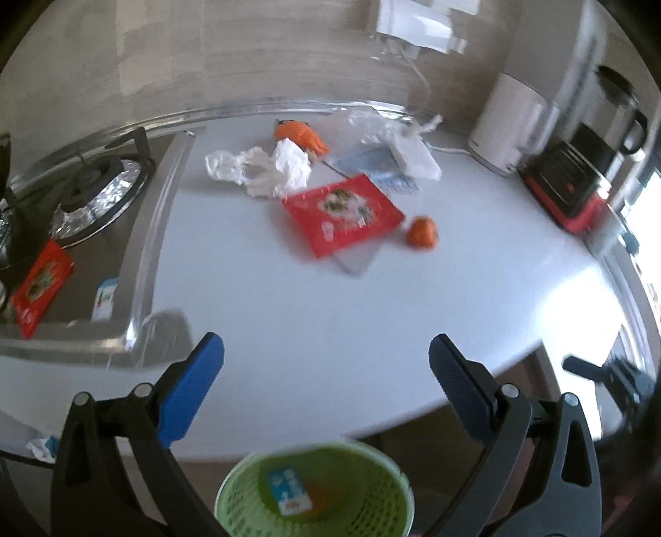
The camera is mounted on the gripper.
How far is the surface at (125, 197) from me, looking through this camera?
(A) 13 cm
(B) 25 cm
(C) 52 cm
(B) 25 cm
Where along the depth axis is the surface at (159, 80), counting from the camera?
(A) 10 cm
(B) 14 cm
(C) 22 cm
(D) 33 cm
(D) 33 cm
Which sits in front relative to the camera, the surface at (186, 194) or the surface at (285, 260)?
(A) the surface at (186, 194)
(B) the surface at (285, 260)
(B) the surface at (285, 260)
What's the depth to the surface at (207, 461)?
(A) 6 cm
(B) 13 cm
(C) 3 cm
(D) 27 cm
(B) 13 cm
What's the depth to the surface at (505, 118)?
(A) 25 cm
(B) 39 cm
(B) 39 cm
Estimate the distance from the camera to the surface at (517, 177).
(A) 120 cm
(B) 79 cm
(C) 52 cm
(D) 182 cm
(C) 52 cm
